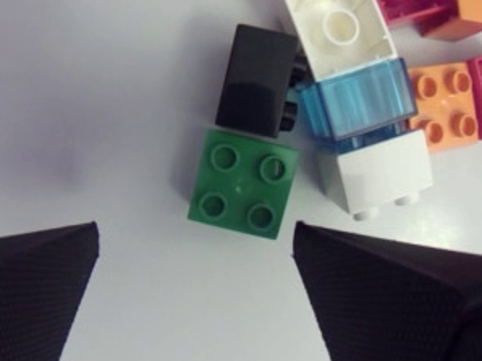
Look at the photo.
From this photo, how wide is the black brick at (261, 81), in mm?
19 millimeters.
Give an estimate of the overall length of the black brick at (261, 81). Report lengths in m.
0.031 meters.
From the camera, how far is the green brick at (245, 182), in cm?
12.0 centimeters.
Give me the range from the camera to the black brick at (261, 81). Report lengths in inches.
4.2 inches.
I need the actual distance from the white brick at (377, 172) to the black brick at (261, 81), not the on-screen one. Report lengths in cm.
4.6 centimeters.
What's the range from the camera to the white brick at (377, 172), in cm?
10.4 centimeters.
